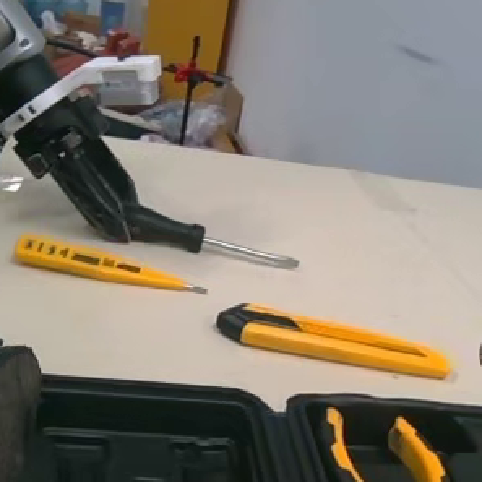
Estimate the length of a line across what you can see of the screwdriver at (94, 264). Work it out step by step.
Real size ≈ 12.6 cm
Endpoints: (15, 245), (204, 292)
Size in the image = √((204 − 15)² + (292 − 245)²) = 195 px
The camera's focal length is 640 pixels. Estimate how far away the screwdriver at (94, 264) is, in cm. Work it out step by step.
Depth = focal length × real size / size in the image = 640 × 12.6 / 195 = 41.4 cm
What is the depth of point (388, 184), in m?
0.73
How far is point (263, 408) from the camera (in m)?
0.28
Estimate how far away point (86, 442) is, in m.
0.27
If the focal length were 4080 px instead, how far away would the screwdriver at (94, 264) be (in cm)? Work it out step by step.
Depth = focal length × real size / size in the image = 4080 × 12.6 / 195 = 263.6 cm
